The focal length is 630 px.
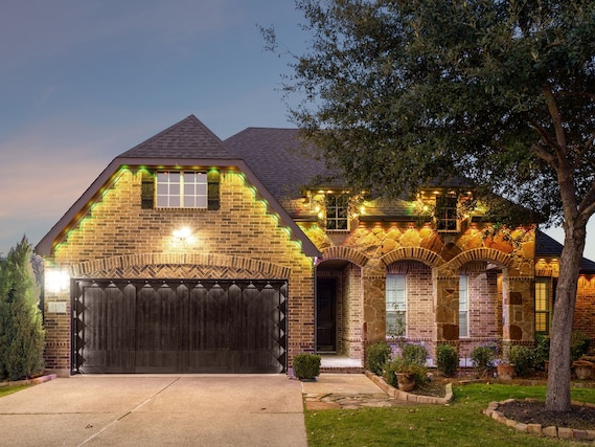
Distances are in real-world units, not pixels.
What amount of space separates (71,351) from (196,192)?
16.1 ft

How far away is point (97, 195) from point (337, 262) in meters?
7.54

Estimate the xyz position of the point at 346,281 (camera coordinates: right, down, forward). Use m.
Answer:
(1.54, 1.80, 19.83)

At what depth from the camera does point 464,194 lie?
13975mm

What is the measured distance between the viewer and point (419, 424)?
381 inches

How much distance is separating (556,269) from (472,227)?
4.73 meters

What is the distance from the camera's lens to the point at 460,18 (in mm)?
9704

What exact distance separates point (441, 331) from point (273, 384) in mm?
5522

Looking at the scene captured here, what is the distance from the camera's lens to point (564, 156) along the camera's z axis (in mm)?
10694

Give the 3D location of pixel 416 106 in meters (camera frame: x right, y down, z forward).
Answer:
(1.91, -1.88, 10.15)

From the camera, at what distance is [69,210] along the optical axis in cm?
1525

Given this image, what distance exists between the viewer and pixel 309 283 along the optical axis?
1575cm

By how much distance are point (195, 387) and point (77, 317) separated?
4.03 m

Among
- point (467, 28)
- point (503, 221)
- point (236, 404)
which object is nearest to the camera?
point (467, 28)

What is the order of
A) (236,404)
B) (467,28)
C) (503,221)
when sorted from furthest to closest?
1. (503,221)
2. (236,404)
3. (467,28)

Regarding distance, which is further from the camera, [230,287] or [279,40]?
[230,287]

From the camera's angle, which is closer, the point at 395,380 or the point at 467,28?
the point at 467,28

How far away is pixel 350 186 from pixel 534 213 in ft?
15.7

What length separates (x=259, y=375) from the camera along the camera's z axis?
15634 millimetres

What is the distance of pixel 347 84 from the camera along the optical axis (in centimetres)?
1173

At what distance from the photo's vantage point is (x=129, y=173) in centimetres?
1569

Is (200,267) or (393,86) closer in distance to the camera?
(393,86)

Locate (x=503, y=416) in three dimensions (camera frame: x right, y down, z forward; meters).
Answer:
(3.30, 3.08, 10.11)
